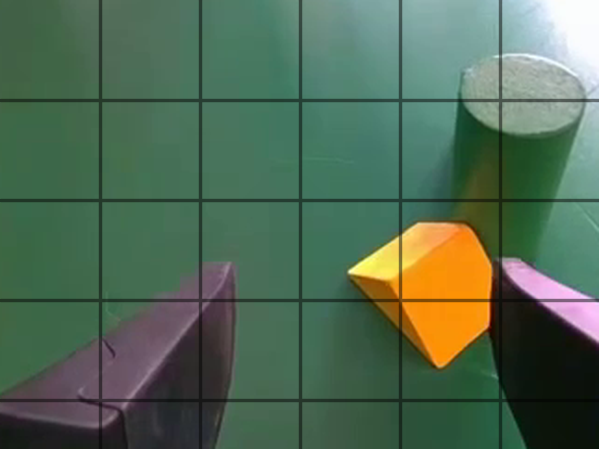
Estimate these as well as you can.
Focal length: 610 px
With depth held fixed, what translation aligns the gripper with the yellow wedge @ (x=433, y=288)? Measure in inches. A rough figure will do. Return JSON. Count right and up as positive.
{"right_in": 1, "up_in": -1}

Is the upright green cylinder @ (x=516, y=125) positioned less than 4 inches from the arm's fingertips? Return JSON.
{"answer": true}

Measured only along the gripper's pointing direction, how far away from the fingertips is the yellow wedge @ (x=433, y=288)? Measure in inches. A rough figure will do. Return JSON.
{"answer_in": 2}

